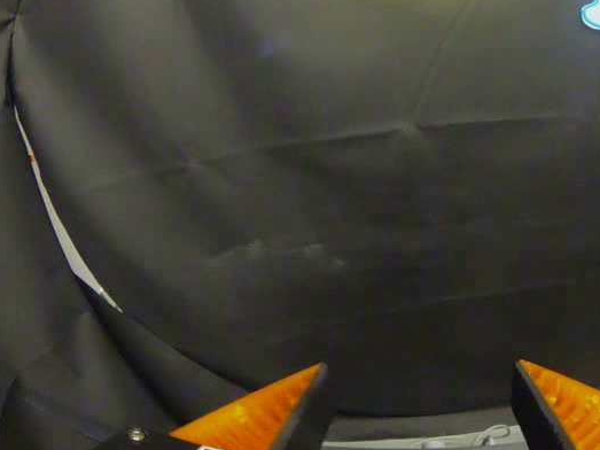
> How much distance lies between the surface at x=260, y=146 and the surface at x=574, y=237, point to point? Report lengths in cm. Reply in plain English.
Best guess: 57.5 centimeters.
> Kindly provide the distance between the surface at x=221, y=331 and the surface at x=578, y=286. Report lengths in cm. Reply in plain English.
The distance is about 74.1 centimeters.
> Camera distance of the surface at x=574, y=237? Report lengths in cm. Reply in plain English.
I'd estimate 55.2 centimeters.
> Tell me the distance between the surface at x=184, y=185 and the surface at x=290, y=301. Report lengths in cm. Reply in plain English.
Around 30.2 centimeters.
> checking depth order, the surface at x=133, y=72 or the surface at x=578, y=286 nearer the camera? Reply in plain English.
Closer: the surface at x=133, y=72
